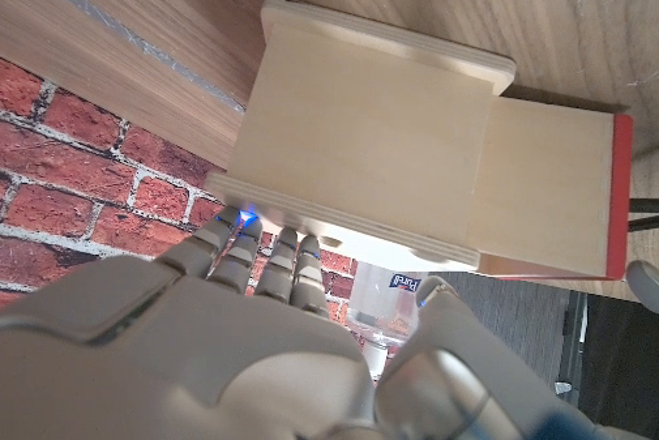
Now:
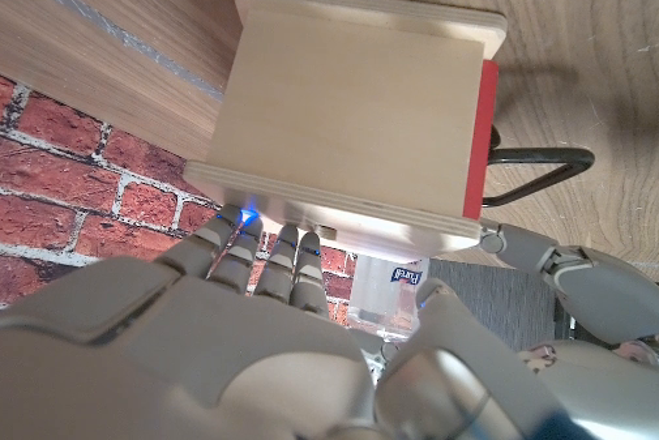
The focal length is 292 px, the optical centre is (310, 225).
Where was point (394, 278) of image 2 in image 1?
[393, 284]
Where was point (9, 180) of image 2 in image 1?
[34, 171]
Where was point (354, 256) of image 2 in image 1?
[356, 261]
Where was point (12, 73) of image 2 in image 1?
[41, 71]
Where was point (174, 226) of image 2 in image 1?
[184, 220]
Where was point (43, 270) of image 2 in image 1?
[62, 256]
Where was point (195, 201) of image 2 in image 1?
[205, 197]
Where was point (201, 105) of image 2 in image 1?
[214, 108]
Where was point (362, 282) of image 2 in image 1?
[361, 285]
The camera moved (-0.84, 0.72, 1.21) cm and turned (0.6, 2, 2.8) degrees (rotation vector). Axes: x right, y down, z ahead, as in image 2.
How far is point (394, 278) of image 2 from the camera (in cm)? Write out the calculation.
In image 1: (393, 284)
Lens distortion: small
Corrected for the turn = (393, 284) rotated by (-0.6, -2, -2.8) degrees = (385, 283)
Disparity in x = 385 - 394 = -9 px, too small to triangulate
Depth: about 35.5 cm
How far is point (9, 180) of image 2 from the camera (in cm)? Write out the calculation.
In image 1: (34, 171)
Lens distortion: small
Corrected for the turn = (34, 171) rotated by (-0.6, -2, -2.8) degrees = (12, 187)
Disparity in y = 187 - 180 = 7 px, too small to triangulate
Depth: about 37.0 cm
